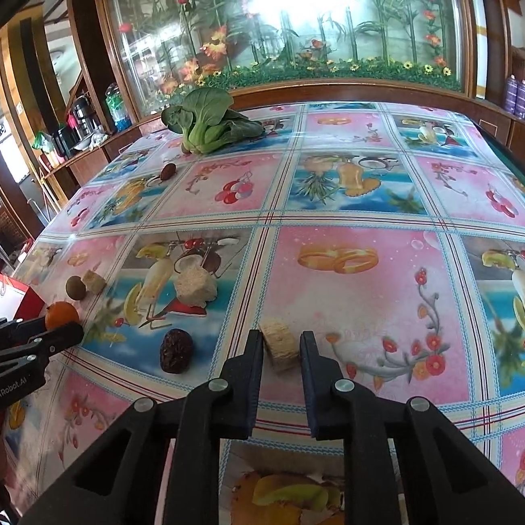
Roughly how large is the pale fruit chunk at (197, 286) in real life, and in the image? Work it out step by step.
True size ≈ 2.6 cm
Edge pixels: (184, 304), (208, 271)
Size in the image = sqrt((208 - 184)^2 + (304 - 271)^2) = 41 px
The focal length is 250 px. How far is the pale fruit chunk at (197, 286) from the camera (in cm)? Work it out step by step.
Depth = focal length * true size / size in the image = 250 * 2.6 / 41 = 15.9 cm
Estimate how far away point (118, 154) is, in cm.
110.7
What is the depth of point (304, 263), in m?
0.17
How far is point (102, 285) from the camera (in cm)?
18.2
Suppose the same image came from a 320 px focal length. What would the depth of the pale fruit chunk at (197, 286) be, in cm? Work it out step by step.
Depth = focal length * true size / size in the image = 320 * 2.6 / 41 = 20.3 cm
